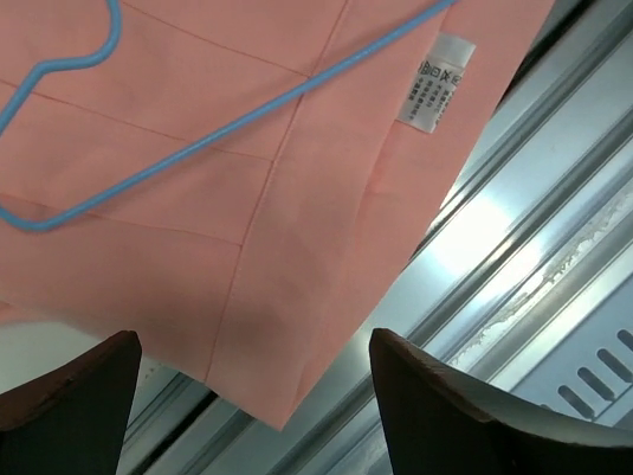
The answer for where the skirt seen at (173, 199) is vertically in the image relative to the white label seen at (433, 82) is down.
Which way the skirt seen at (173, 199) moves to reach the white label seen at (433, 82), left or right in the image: right.
